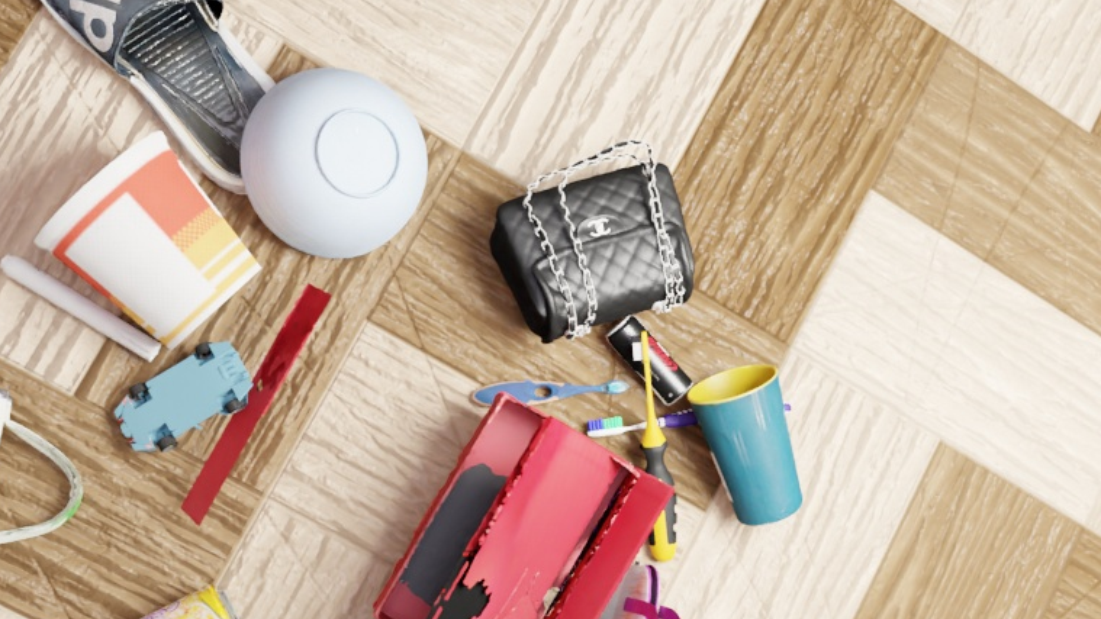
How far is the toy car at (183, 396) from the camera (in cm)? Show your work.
Endpoints: (119, 432), (242, 359)
True span ≈ 11.2 cm
Apparent span = √((242 - 119)² + (432 - 359)²) = 143 px
Focal length ≈ 1330 px
Depth = focal length · true span / apparent span = 1330 · 11.2 / 143 = 104.2 cm
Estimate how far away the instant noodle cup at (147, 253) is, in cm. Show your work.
Endpoints: (90, 178), (212, 313)
True span ≈ 13.7 cm
Apparent span = √((212 - 90)² + (313 - 178)²) = 182 px
Depth = focal length · true span / apparent span = 1330 · 13.7 / 182 = 100.1 cm
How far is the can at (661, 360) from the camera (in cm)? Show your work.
Endpoints: (615, 323), (681, 399)
True span ≈ 8.6 cm
Apparent span = √((681 - 615)² + (399 - 323)²) = 101 px
Depth = focal length · true span / apparent span = 1330 · 8.6 / 101 = 113.2 cm
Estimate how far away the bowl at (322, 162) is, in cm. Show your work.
Endpoints: (333, 67), (333, 259)
True span ≈ 14.9 cm
Apparent span = 259 - 67 = 192 px
Depth = focal length · true span / apparent span = 1330 · 14.9 / 192 = 103.2 cm
